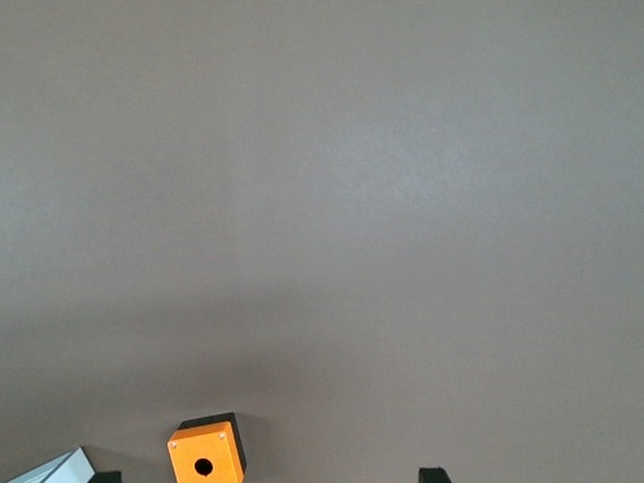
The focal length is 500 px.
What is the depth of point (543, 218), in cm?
59.5
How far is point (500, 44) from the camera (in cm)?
56.8
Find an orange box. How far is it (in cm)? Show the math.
Pixel: (204, 448)
Edges: (172, 464), (241, 450)
Size in the image = √((241 - 172)² + (464 - 450)²) = 70 px
Real size ≈ 8.3 cm
Depth = focal length · real size / size in the image = 500 · 8.3 / 70 = 59.3 cm
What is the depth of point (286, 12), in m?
0.572
